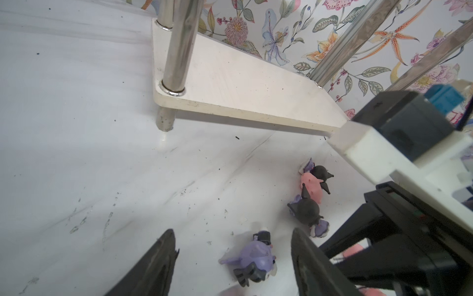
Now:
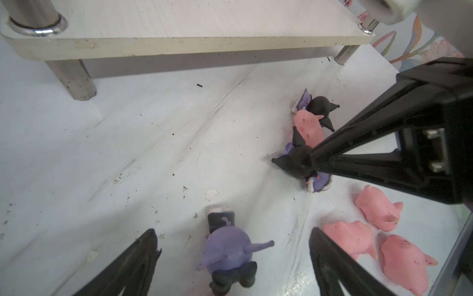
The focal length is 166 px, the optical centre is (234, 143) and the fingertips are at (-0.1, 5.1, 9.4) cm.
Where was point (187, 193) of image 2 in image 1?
[227, 215]
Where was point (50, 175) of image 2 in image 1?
[141, 179]
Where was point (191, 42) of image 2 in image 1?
[247, 113]
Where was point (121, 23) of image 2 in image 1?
[211, 95]
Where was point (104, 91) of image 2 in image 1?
[177, 127]
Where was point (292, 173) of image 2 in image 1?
[299, 218]
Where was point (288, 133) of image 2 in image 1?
[297, 187]
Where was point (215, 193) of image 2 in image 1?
[246, 220]
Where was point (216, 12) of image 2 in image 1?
[260, 96]
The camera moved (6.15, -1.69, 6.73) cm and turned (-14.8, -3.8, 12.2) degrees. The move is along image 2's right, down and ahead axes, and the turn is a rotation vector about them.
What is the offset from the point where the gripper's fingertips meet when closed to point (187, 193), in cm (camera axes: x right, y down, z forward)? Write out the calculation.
Match in image 1: (227, 215)
Lens distortion: small
Corrected for the turn = (227, 215) rotated by (14.8, 3.8, -12.2) degrees = (248, 167)
Parallax in x = 248 - 187 = 61 px
Pixels from centre = 248 - 234 = 14 px
Depth = (focal length * move right - pixels from centre * move ahead) / parallax = (166 * 6.15 - 14 * 6.73) / 61 = (1020.9 - 94.22) / 61 = 926.68 / 61 = 15.2 cm
Right of the camera ≈ -4.3 cm
Down from the camera ≈ 4.3 cm
Offset = (right, down, depth) - fingertips = (-4.3, 4.3, 15.2) - (-0.1, 5.1, 9.4) = (-4.2, -0.8, 5.8) cm
Would closing now pinch that exact spot? no
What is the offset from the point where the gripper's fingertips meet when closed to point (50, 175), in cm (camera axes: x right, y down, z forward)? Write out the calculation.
Match in image 1: (141, 179)
Lens distortion: small
Corrected for the turn = (141, 179) rotated by (14.8, 3.8, -12.2) degrees = (162, 152)
Parallax in x = 162 - 50 = 112 px
Pixels from centre = 162 - 234 = -72 px
Depth = (focal length * move right - pixels from centre * move ahead) / parallax = (166 * 6.15 - (-72) * 6.73) / 112 = (1020.9 - (-484.56)) / 112 = 1505.46 / 112 = 13.4 cm
Right of the camera = (x - centre x) * depth / focal length = (50 - 234) * 13.4 / 166 = -14.9 cm
Down from the camera = (y - centre y) * depth / focal length = (175 - 143) * 13.4 / 166 = 2.6 cm
Offset = (right, down, depth) - fingertips = (-14.9, 2.6, 13.4) - (-0.1, 5.1, 9.4) = (-14.8, -2.5, 4.0) cm
Would closing now pinch that exact spot? no
